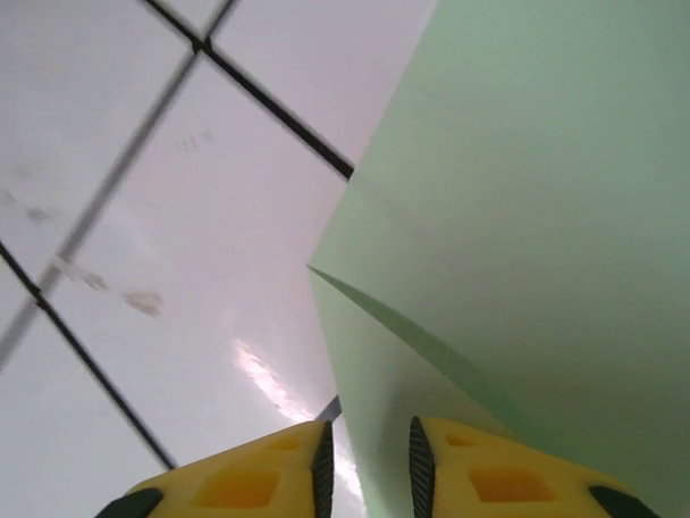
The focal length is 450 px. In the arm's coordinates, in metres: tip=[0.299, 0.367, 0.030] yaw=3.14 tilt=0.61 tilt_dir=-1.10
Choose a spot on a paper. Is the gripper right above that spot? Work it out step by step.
Paper: at (545, 226)
Where the gripper would land: (395, 421)
Gap right in the picture ≈ 0.037 m
Gap up in the picture ≈ 0.045 m
Picture right, in the arm's axes = (cos(yaw), sin(yaw)) = (cos(3.14), sin(3.14)) = (-1.000, 0.002)
Picture up, in the arm's axes = (-sin(yaw), cos(yaw)) = (-0.002, -1.000)
Move = gap right × picture right + gap up × picture up = 0.037 × (-1.000, 0.002) + 0.045 × (-0.002, -1.000) = (-0.037, -0.045) m
Target = tip + move = (0.299, 0.367) + (-0.037, -0.045) = (0.262, 0.322) m
Distance to move = √((-0.037)² + (-0.045)²) = 0.058 m
Lined up (within 0.02 m)? 0.058 ≥ 0.02, so no
